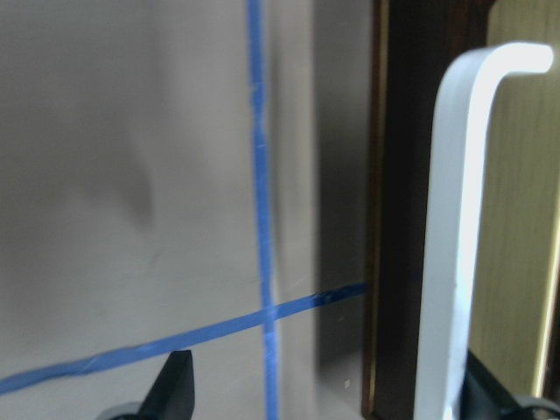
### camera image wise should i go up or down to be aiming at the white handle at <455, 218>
up

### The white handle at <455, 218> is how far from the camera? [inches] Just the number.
5.0

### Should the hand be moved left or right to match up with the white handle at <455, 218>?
right

